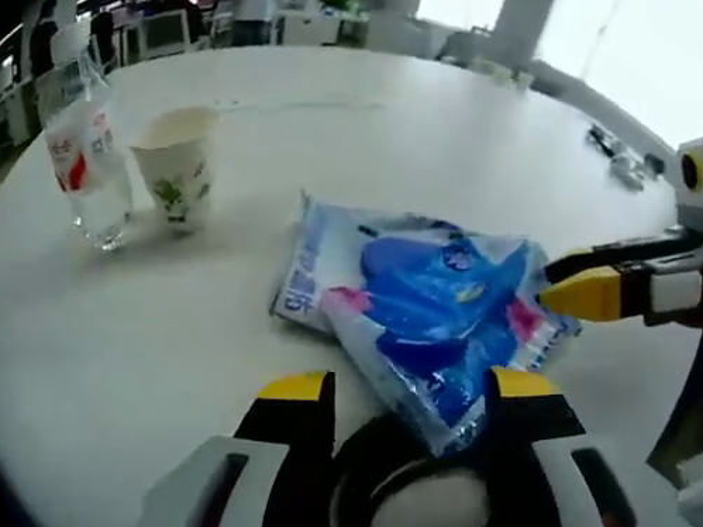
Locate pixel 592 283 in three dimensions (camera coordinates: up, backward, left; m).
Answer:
(-0.012, -0.112, -0.117)

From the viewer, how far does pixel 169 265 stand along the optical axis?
194mm

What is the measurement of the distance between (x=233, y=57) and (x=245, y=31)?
209.1 centimetres

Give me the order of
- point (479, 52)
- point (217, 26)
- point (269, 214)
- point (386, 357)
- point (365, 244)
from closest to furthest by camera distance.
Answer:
point (386, 357), point (365, 244), point (269, 214), point (479, 52), point (217, 26)

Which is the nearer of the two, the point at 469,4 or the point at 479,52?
the point at 479,52

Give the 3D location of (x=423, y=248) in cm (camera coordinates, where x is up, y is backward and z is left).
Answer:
(1.1, -22.0, -5.4)

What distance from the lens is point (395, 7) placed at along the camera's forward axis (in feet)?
12.044

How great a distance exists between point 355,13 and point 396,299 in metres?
3.662

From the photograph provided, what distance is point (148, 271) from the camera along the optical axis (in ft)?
0.613

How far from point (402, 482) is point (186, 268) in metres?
0.192

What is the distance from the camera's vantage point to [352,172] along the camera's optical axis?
0.299m

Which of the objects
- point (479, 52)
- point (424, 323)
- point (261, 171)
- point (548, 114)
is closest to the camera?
point (424, 323)

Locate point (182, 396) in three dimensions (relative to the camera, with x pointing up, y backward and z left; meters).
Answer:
(-0.075, -0.138, 0.099)

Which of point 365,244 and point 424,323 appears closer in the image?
point 424,323

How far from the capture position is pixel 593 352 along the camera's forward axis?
18.4cm

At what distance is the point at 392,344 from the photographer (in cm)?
12.1

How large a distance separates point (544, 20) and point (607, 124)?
1205 mm

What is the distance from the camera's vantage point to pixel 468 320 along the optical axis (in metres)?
0.142

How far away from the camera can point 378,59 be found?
0.739 m

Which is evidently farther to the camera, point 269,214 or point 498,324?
point 269,214

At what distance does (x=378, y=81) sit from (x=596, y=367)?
2.105ft

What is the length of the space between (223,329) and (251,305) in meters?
0.025

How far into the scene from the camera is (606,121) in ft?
4.538
